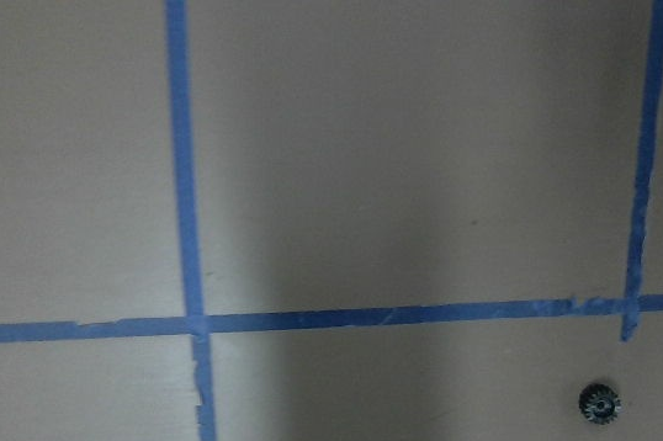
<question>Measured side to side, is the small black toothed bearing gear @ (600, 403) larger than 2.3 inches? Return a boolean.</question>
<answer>false</answer>
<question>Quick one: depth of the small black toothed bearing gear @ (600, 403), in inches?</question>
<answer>around 13.3 inches</answer>
